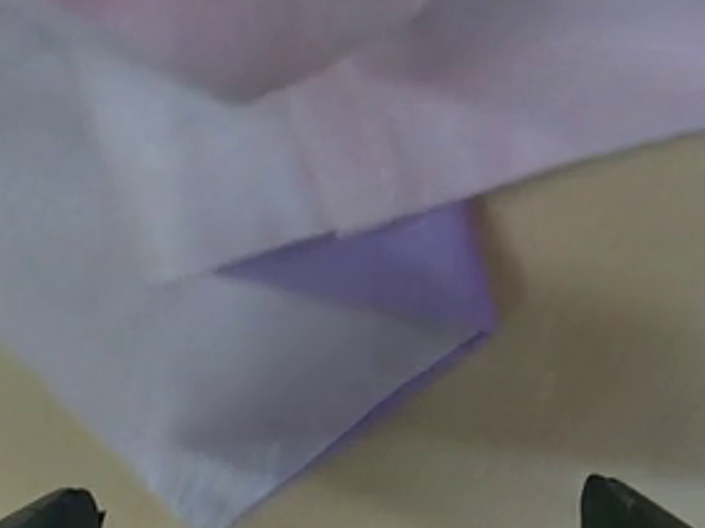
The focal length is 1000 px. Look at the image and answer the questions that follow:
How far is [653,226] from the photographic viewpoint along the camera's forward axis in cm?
15.5

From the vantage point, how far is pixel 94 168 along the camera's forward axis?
6.55 inches

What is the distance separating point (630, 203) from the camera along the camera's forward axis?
0.154 meters

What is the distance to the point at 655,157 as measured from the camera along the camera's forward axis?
0.151 metres

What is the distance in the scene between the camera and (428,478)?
176 mm

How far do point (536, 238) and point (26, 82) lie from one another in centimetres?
8.5

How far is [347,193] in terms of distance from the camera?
0.157 meters

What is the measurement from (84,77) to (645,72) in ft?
0.277

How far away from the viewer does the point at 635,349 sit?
0.162m

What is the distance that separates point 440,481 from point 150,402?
0.176ft

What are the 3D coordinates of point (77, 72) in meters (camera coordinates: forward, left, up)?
(0.160, 0.043, 0.030)

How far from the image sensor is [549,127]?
0.495 feet

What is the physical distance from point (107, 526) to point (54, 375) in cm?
3.3

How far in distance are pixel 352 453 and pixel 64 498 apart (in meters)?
0.057

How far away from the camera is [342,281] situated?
16.4 cm

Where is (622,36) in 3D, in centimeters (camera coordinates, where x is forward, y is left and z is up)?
(14.6, -3.8, 3.2)

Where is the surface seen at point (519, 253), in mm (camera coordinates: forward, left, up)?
(160, -26, 2)

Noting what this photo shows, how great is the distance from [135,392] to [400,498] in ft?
0.168
